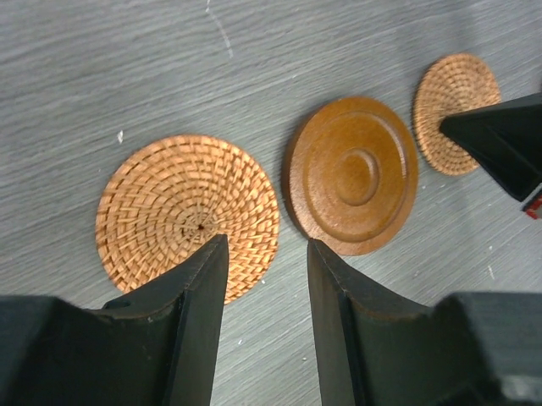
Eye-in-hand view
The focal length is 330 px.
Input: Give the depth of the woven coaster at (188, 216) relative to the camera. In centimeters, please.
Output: about 19.1 centimeters
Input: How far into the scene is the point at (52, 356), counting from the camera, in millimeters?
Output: about 34 millimeters
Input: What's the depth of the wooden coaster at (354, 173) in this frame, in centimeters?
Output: about 23.4 centimeters
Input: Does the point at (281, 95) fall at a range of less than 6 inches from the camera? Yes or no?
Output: no
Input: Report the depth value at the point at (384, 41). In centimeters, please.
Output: about 23.8 centimeters
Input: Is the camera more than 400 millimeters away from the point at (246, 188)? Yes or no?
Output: no
